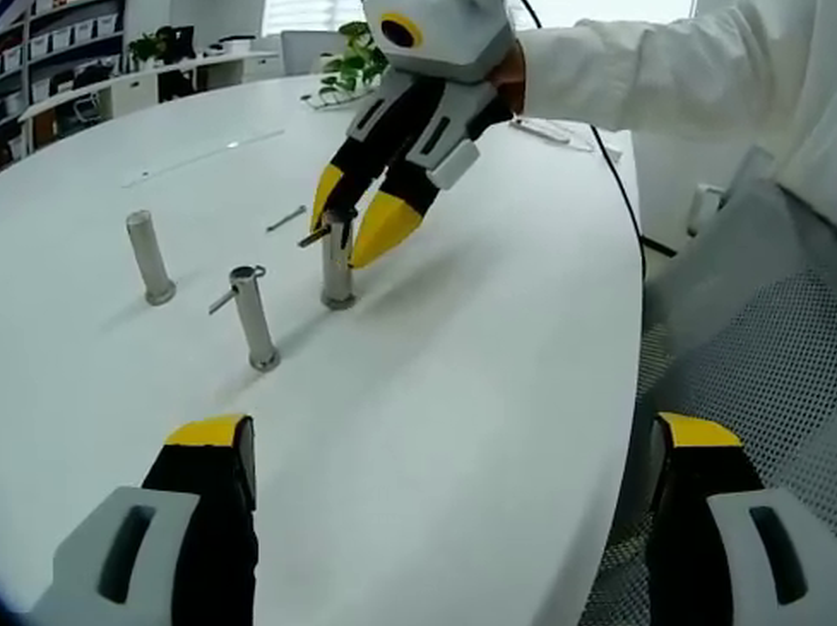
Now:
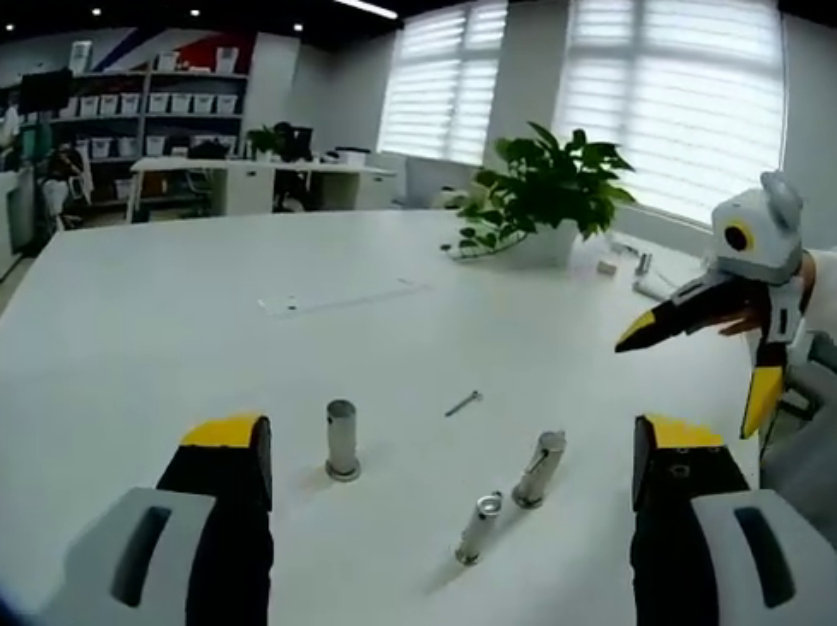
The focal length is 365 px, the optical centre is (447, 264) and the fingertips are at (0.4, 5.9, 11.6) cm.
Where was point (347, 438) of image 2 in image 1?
[151, 252]
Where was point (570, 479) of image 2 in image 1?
[388, 281]
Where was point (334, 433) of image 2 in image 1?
[138, 252]
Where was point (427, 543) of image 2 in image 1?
[229, 349]
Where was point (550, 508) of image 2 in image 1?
[364, 311]
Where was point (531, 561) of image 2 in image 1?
[335, 366]
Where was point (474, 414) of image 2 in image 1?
[297, 225]
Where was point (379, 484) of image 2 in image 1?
[191, 301]
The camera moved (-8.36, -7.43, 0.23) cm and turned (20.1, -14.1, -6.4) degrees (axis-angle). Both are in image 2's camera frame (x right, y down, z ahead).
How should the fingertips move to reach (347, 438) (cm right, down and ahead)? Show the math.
Match in image 1: (151, 252)
Lens distortion: too large to triangulate
Depth: about 21.8 cm
Right of the camera: about -6.7 cm
Down from the camera: about 11.6 cm
Offset = (right, down, depth) - fingertips = (-6.7, 11.6, 21.8) - (0.4, 5.9, 11.6) = (-7.1, 5.7, 10.2) cm
Would the fingertips close on that exact spot? no
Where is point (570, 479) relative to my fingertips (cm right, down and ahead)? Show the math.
Match in image 1: (388, 281)
Lens distortion: too large to triangulate
Depth: about 25.3 cm
Right of the camera: about 10.3 cm
Down from the camera: about 17.9 cm
Offset = (right, down, depth) - fingertips = (10.3, 17.9, 25.3) - (0.4, 5.9, 11.6) = (9.9, 12.0, 13.7) cm
Would the fingertips close on that exact spot? no
